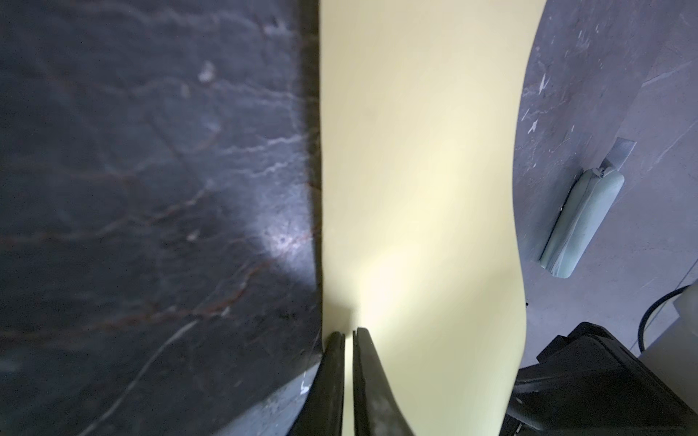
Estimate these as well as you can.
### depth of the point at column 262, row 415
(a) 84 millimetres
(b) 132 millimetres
(a) 84 millimetres

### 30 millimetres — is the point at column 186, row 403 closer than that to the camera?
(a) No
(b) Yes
(a) No

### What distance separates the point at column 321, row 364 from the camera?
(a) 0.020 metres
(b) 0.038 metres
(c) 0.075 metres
(c) 0.075 metres

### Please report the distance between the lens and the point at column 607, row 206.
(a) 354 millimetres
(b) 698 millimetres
(a) 354 millimetres

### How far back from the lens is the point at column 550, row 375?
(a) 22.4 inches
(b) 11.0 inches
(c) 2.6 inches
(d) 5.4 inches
(d) 5.4 inches

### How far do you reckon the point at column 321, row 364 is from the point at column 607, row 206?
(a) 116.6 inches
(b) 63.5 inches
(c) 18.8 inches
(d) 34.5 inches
(c) 18.8 inches

